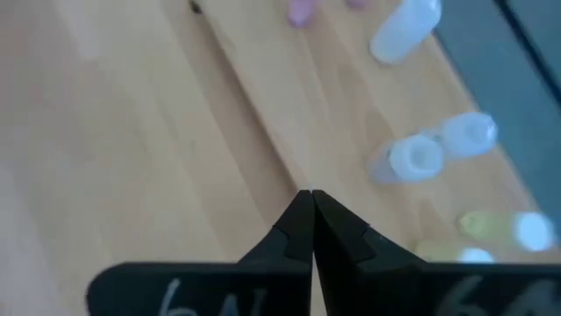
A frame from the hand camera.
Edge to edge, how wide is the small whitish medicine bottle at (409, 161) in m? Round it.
0.03 m
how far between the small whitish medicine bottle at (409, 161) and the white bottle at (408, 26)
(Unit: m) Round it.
0.11 m
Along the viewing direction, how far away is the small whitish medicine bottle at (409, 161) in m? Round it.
0.20 m
